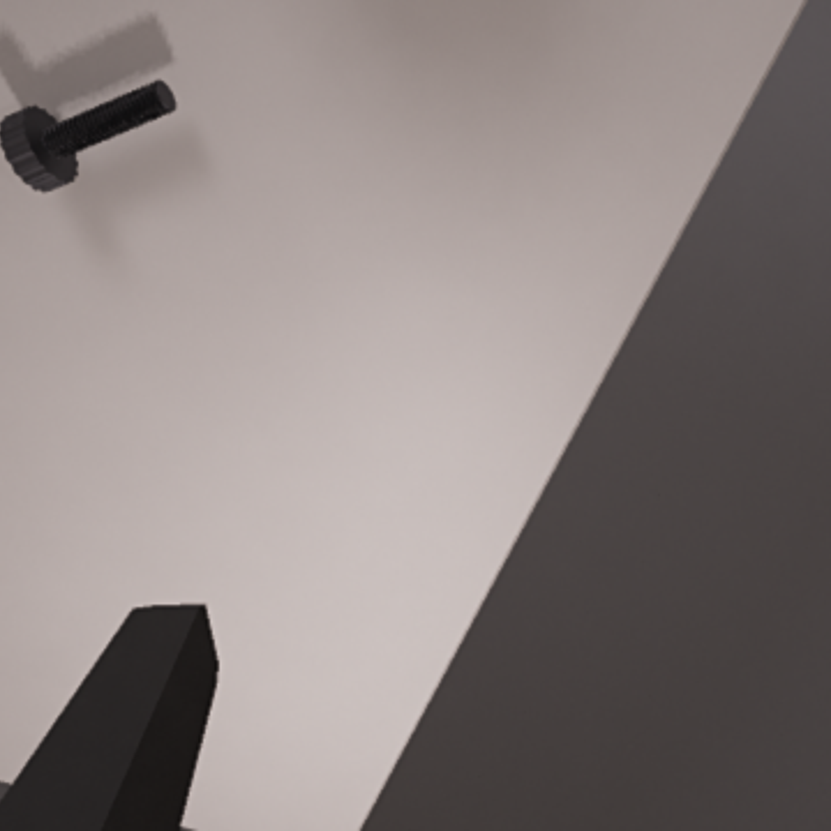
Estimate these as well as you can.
Q1. how far ahead of the gripper tips is the bolt along its axis
I need it in millimeters.
A1. 291 millimetres forward.

Q2. Robot self-check: advance 220 millimetres in gripper direction; still short of the point at x=102, y=252?
A2. yes

Q3. Distance, please: fingertips to the point at x=716, y=148. I need it in millimeters.
A3. I estimate 315 millimetres.

Q4. Is the bolt on the gripper's right or left side?
A4. Looks like left.

Q5. Find: distance between gripper tips and the point at x=243, y=176. I need it in millimeters.
A5. Around 332 millimetres, I'd say.

Q6. Relative to the TCP, is the point at x=102, y=252 off to the right?
A6. no

